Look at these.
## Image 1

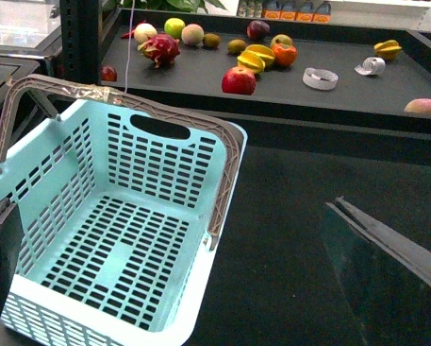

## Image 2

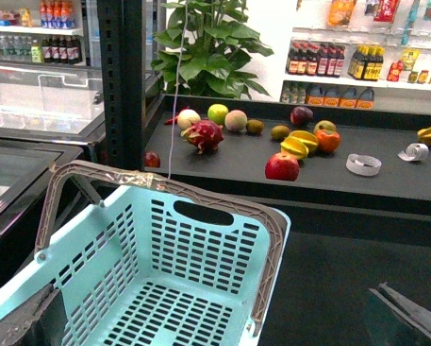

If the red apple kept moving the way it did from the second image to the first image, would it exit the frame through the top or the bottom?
the top
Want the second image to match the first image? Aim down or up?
down
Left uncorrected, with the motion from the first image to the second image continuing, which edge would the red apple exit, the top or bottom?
bottom
